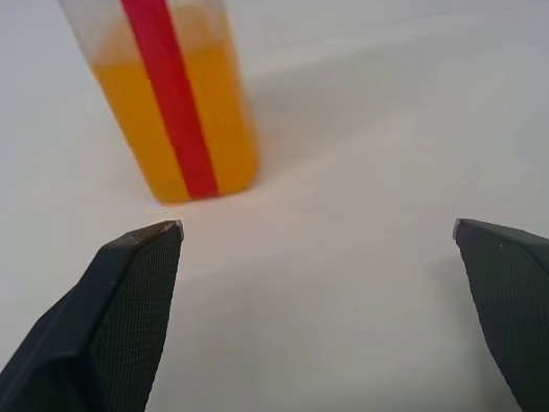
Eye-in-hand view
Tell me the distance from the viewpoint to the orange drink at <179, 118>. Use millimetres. Estimated at 134 mm.
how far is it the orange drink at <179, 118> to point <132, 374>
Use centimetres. ~8.6 cm
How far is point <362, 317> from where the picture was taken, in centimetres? Its depth is about 10.8 cm.
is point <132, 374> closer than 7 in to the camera yes
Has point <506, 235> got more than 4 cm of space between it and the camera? yes
